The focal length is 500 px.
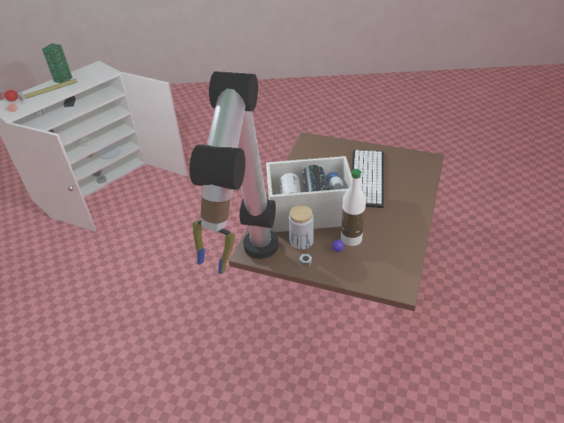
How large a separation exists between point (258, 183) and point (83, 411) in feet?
4.413

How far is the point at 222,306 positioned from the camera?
2.497 m

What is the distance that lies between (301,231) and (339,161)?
13.68 inches

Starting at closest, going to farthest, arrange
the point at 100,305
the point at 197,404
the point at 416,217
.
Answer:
1. the point at 416,217
2. the point at 197,404
3. the point at 100,305

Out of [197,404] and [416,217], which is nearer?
[416,217]

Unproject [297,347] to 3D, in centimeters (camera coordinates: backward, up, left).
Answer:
(-230.6, -62.5, -7.1)

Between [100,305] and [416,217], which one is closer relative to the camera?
[416,217]

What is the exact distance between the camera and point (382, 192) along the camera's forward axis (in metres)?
1.963

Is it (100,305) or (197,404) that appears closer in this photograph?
(197,404)

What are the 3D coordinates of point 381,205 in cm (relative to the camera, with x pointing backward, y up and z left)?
(-190.8, 2.2, -37.7)

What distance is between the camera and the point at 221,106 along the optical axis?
119.5 cm

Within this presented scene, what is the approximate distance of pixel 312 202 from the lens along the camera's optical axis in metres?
1.760

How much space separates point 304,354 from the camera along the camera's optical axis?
2277mm

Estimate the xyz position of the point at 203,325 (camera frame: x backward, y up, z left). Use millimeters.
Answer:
(-2416, -549, 379)

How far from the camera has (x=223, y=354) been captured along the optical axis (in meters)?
2.293

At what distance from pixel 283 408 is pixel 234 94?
1.416 m

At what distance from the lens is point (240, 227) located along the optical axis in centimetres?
291.1

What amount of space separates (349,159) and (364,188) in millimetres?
222

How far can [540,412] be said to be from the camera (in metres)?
2.038

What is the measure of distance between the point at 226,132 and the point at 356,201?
640 millimetres

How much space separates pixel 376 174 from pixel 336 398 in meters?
0.957

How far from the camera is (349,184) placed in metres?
1.798

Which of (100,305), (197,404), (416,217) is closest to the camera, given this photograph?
(416,217)
